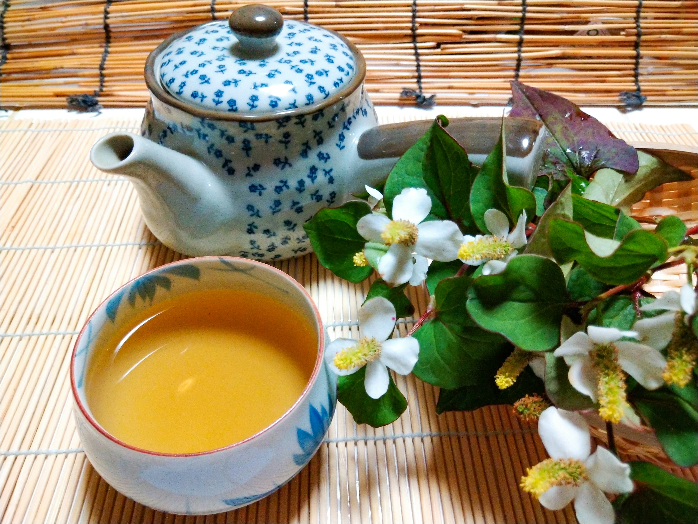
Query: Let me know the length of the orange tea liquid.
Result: 8.9 cm end to end.
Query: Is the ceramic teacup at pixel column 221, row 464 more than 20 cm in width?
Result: nope
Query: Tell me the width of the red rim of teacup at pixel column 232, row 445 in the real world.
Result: 8.2 cm, roughly.
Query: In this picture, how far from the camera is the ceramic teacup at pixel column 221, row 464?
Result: Roughly 20.7 cm.
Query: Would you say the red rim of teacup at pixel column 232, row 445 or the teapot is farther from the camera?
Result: The teapot is the farther one.
